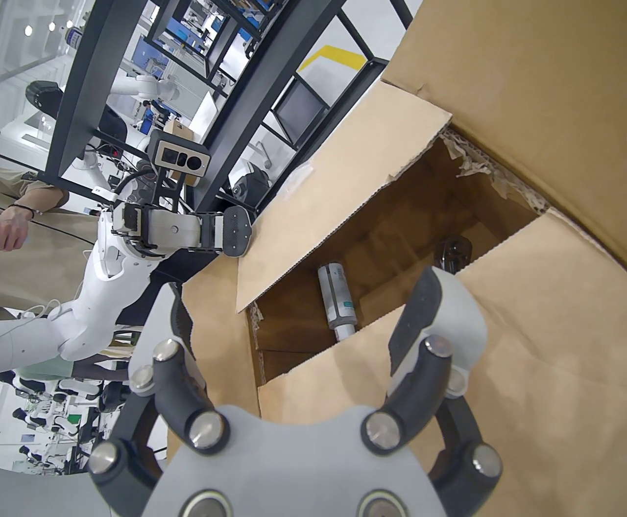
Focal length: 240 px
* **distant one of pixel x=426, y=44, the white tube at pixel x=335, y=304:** white tube at pixel x=335, y=304
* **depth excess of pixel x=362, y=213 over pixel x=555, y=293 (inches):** 9.1
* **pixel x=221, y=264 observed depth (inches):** 12.2
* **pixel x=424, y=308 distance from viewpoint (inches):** 3.3
